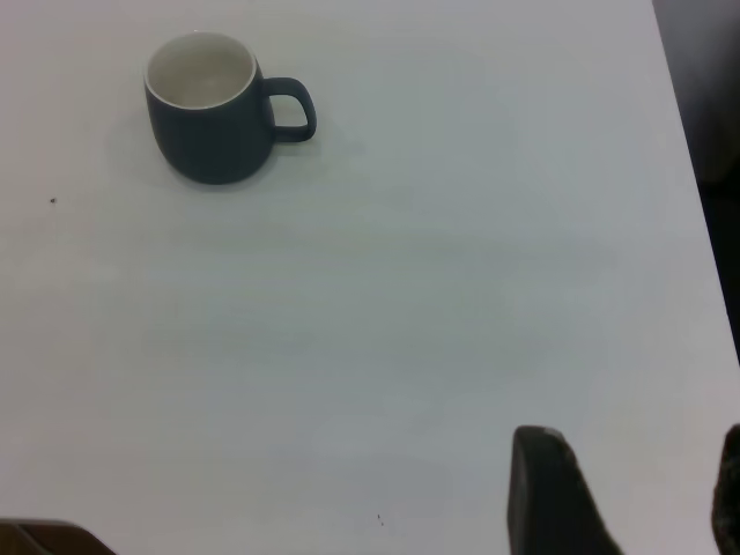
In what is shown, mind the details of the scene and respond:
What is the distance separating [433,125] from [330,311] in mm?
199

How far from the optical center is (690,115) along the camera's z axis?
113.8 centimetres

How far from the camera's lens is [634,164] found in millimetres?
590

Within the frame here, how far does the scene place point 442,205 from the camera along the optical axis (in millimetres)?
568

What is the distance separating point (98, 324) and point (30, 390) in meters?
0.06

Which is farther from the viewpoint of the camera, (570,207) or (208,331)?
(570,207)

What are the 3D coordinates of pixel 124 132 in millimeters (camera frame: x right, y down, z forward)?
(-202, -128, 598)

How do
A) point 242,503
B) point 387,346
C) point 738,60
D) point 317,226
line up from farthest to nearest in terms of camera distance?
point 738,60 → point 317,226 → point 387,346 → point 242,503

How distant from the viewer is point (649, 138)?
604 millimetres

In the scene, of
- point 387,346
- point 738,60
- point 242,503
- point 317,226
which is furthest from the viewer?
point 738,60

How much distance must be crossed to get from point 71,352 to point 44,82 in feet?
0.87

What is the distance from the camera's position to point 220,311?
51.8cm

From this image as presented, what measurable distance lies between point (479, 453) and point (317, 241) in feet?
0.66

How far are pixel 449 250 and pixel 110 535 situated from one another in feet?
1.01

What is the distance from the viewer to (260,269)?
1.758 feet

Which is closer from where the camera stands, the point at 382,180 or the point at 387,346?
the point at 387,346

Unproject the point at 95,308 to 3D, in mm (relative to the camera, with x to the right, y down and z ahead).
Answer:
(-196, 18, 518)

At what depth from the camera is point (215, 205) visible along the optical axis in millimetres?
563

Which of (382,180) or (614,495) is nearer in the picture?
(614,495)

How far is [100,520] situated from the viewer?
1.462 feet

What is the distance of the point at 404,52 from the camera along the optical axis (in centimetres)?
64.9

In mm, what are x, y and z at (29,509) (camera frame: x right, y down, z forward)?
(-211, 143, 448)

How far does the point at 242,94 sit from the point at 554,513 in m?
0.45
